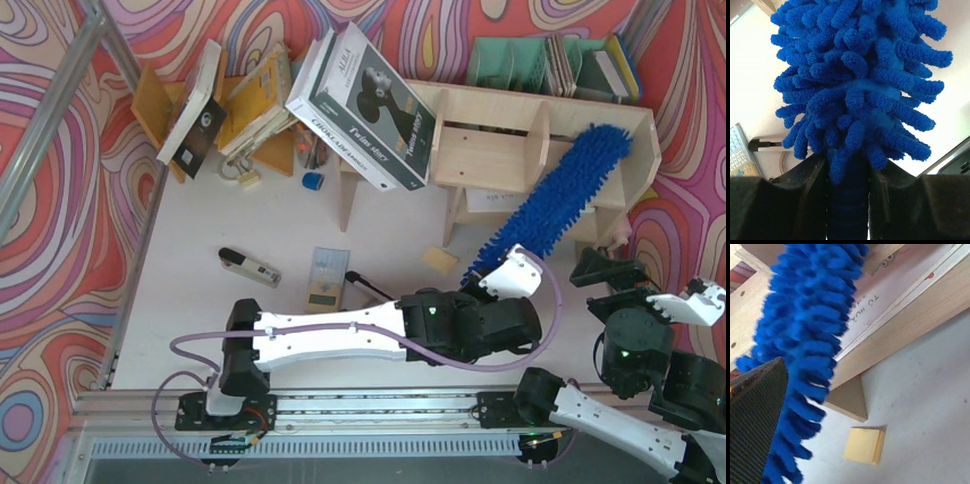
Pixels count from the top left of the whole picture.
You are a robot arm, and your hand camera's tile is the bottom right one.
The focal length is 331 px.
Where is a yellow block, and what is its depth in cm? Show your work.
Position in the image: (864, 445)
Opposite edges: (861, 462), (867, 425)
Span in the image = √((867 - 861)² + (462 - 425)²) = 37 px
Physical span ≈ 5.7 cm
Distance from the camera = focal length · physical span / span in the image = 331 · 5.7 / 37 = 51.0 cm
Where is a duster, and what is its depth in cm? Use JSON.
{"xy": [819, 295], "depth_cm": 24.1}
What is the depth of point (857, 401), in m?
0.55
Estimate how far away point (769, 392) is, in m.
0.13
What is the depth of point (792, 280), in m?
0.26
